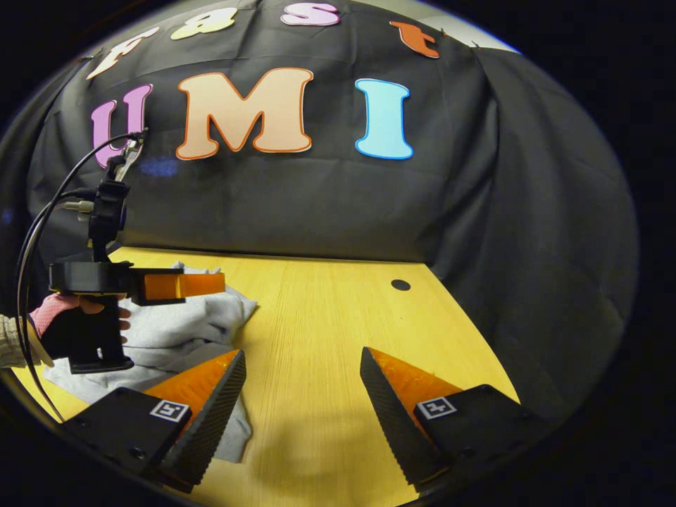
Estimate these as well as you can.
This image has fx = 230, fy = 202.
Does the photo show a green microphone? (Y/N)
N.
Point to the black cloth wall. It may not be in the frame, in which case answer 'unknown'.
(486,246)
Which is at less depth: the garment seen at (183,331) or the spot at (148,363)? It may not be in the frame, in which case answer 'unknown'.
The spot at (148,363).
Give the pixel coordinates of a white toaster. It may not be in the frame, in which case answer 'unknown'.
unknown
